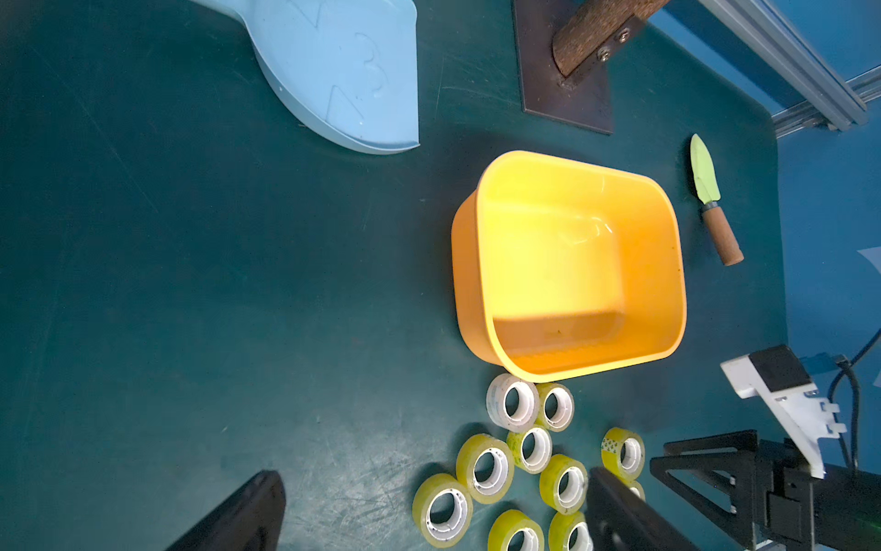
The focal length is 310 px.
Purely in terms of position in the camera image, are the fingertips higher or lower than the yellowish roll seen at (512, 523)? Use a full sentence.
The fingertips are higher in the camera image.

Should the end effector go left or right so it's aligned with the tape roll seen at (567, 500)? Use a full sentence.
Aligning the TCP with the tape roll seen at (567, 500) requires a shift to the right.

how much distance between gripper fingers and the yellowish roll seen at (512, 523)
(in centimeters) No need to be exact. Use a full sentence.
Distance from the claw tips to the yellowish roll seen at (512, 523) is estimated at 22 cm.

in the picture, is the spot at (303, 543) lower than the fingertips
Yes.

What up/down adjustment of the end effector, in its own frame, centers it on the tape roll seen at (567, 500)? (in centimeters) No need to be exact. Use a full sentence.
The TCP, moving up or down in the gripper's own frame to center on the tape roll seen at (567, 500), needs to go 20 cm down.

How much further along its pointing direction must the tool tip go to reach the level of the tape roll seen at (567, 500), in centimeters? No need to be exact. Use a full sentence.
Moving straight along its axis, the tool tip reaches the level of the tape roll seen at (567, 500) after 11 cm.

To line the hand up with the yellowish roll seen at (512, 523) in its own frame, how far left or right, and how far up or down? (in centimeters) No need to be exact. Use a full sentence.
The alignment correction needed for the yellowish roll seen at (512, 523) in the end effector's frame is 7 cm right and 19 cm down.

